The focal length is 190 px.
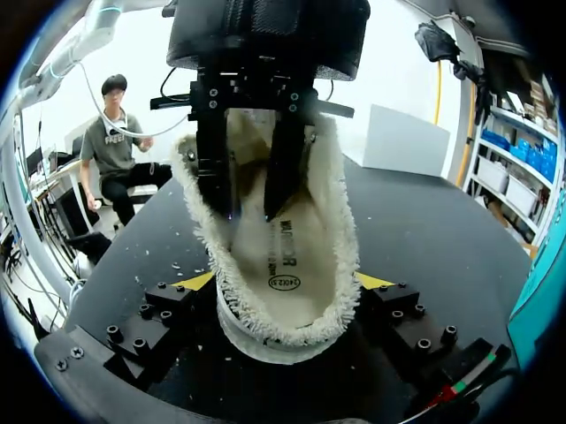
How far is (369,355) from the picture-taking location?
74 mm

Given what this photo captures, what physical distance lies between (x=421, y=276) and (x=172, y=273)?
0.672 ft

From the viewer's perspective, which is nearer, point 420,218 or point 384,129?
point 420,218

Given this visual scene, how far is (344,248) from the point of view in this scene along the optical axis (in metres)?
0.085

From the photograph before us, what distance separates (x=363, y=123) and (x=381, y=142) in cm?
5.7

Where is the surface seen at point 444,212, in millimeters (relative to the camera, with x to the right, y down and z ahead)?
(259, 4, 220)

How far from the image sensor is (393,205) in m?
0.231

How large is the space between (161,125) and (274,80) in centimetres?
169.2

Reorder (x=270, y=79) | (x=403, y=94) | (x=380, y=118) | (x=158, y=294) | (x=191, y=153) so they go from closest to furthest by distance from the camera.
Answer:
(x=158, y=294), (x=270, y=79), (x=191, y=153), (x=380, y=118), (x=403, y=94)

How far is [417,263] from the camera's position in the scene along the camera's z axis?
0.135m

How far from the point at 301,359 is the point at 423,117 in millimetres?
2117

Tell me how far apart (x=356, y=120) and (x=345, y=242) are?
0.380 m

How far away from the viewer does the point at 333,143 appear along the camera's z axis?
108 mm

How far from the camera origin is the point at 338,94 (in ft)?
4.200

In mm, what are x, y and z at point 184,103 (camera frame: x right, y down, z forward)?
(-61, -65, 89)

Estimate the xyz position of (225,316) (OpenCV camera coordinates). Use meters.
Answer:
(-0.028, 0.051, 0.075)

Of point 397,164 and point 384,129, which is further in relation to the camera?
point 397,164

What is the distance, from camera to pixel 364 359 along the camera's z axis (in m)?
0.072

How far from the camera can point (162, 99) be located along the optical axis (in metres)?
0.085

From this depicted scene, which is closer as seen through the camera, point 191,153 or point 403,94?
point 191,153

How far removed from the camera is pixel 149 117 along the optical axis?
116.8 cm

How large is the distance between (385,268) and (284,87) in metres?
0.152

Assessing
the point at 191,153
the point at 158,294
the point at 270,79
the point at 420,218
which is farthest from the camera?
the point at 420,218
